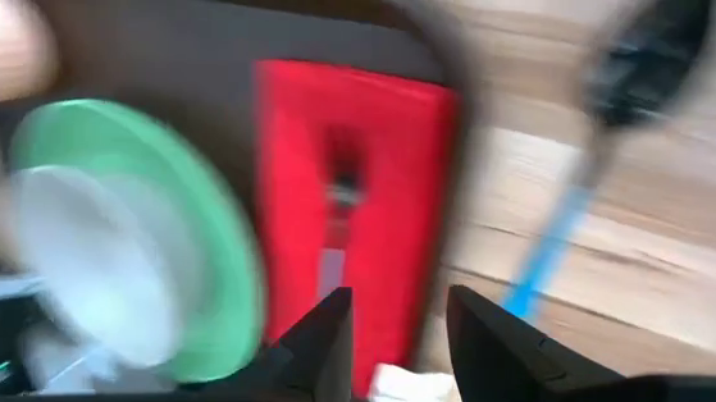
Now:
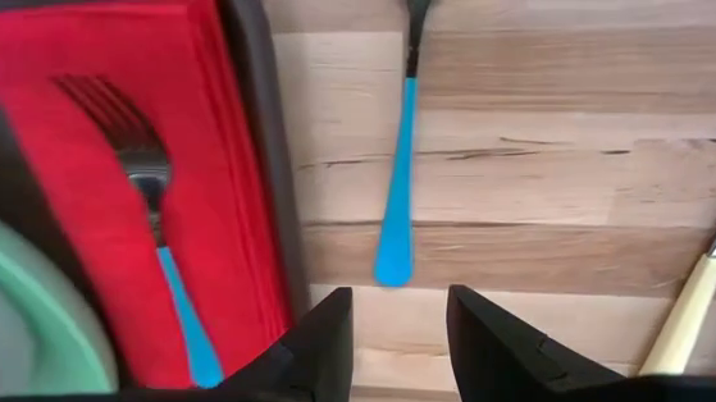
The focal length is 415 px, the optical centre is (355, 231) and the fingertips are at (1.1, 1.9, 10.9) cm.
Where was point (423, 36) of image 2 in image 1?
[613, 158]
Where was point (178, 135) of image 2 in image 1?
[384, 178]
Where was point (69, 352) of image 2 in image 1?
[231, 298]
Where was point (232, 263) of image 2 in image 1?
[381, 277]
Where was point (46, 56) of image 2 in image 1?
[315, 98]
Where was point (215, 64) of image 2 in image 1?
[440, 143]
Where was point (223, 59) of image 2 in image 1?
[447, 140]
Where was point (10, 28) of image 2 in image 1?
[300, 75]
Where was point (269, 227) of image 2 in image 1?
[421, 261]
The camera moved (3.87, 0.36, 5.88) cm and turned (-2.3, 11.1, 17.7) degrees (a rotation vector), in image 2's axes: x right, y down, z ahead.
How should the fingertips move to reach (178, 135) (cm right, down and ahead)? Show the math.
In image 1: (384, 178)
Lens distortion: small
With the camera's turn undone = (384, 178) rotated by (2.3, -11.1, -17.7) degrees = (284, 167)
Disparity in x = 284 - 178 = 106 px
Pixels from centre = 284 - 355 = -71 px
Depth = (focal length * move right - pixels from centre * move ahead) / disparity = (415 * 3.87 - (-71) * 5.88) / 106 = (1606.05 - (-417.48)) / 106 = 2023.53 / 106 = 19.1 cm
Right of the camera = (x - centre x) * depth / focal length = (178 - 355) * 19.1 / 415 = -8.1 cm
Down from the camera = (y - centre y) * depth / focal length = (135 - 231) * 19.1 / 415 = -4.4 cm
Offset = (right, down, depth) - fingertips = (-8.1, -4.4, 19.1) - (1.1, 1.9, 10.9) = (-9.2, -6.3, 8.2) cm
Between the fingers? no
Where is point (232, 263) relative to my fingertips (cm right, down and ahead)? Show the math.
In image 1: (381, 277)
Lens distortion: small
With the camera's turn undone = (381, 277) rotated by (2.3, -11.1, -17.7) degrees = (312, 263)
Disparity in x = 312 - 232 = 80 px
Pixels from centre = 312 - 355 = -43 px
Depth = (focal length * move right - pixels from centre * move ahead) / disparity = (415 * 3.87 - (-43) * 5.88) / 80 = (1606.05 - (-252.84)) / 80 = 1858.89 / 80 = 23.2 cm
Right of the camera = (x - centre x) * depth / focal length = (232 - 355) * 23.2 / 415 = -6.9 cm
Down from the camera = (y - centre y) * depth / focal length = (263 - 231) * 23.2 / 415 = 1.8 cm
Offset = (right, down, depth) - fingertips = (-6.9, 1.8, 23.2) - (1.1, 1.9, 10.9) = (-8.0, -0.1, 12.3) cm
Between the fingers? no
